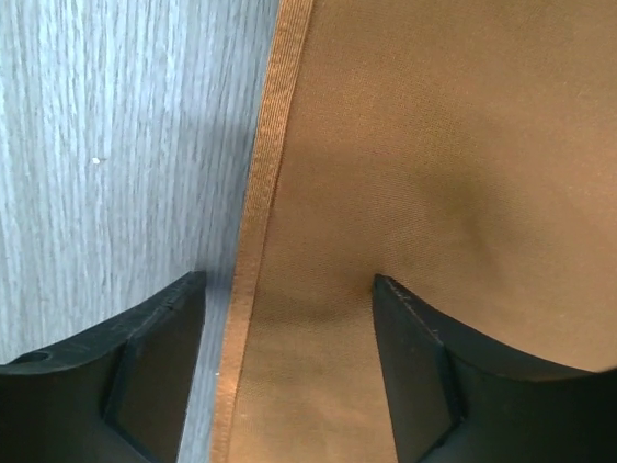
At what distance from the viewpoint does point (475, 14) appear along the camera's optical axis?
0.377 feet

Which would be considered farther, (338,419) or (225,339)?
(338,419)

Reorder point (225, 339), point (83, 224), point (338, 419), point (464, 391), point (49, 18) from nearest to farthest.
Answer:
point (464, 391) → point (49, 18) → point (83, 224) → point (225, 339) → point (338, 419)

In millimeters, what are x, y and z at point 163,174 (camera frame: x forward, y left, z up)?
(133, 45, 18)

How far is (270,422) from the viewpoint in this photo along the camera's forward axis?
0.183m

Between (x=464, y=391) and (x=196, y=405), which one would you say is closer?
(x=464, y=391)

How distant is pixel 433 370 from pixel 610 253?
10.1cm

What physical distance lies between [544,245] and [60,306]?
173 millimetres

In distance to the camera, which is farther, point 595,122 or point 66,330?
point 66,330

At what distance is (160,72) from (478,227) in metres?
0.109

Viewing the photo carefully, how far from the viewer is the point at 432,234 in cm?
14.3

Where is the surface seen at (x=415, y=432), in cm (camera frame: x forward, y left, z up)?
(9.8, -2.5, -4.6)

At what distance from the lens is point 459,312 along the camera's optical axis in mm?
158

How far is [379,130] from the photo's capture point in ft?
0.420

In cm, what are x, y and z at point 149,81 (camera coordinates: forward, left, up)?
(12.1, 4.5, 4.3)

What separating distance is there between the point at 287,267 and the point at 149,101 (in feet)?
0.223

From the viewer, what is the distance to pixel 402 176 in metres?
0.135

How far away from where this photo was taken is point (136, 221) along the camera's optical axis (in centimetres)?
14.0

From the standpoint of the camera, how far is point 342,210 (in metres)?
0.139

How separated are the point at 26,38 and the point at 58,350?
8.9 cm

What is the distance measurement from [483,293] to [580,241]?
3.5 cm

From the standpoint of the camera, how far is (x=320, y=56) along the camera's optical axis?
0.389 ft

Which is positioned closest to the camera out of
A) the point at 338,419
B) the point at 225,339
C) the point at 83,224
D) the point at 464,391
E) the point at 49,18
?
the point at 464,391
